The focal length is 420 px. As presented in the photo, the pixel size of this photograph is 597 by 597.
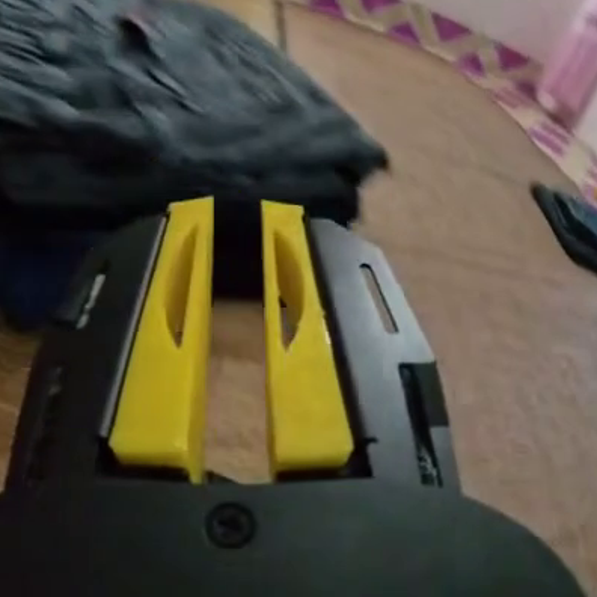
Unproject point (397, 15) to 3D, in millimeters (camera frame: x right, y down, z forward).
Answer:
(607, -1540, 2005)

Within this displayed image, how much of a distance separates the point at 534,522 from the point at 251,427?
1.107 ft

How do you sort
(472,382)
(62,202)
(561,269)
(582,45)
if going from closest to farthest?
(62,202) < (472,382) < (561,269) < (582,45)

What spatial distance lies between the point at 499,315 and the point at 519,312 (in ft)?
0.184

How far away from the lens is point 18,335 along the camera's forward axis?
0.317 m

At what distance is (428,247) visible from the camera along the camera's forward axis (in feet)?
2.253

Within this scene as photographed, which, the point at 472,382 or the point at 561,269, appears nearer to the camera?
the point at 472,382

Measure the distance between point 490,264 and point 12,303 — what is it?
724 millimetres

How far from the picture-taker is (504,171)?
1126 millimetres

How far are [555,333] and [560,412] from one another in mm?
171

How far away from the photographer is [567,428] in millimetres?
527

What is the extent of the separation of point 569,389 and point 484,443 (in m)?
0.228

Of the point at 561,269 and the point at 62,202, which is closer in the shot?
the point at 62,202

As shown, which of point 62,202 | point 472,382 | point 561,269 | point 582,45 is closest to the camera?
point 62,202

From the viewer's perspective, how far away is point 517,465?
46.1 centimetres

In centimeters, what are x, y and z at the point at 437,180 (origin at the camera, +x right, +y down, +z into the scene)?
(31.3, -24.8, 89.1)

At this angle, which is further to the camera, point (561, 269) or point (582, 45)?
point (582, 45)

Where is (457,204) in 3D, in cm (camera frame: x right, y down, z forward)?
(33.5, -18.3, 84.3)

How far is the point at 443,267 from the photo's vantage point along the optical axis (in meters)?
0.665

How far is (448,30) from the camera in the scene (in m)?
2.088

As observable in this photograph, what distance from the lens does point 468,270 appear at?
0.687 metres

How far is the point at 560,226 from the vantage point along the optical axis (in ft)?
3.141

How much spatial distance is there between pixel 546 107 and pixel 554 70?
285 mm
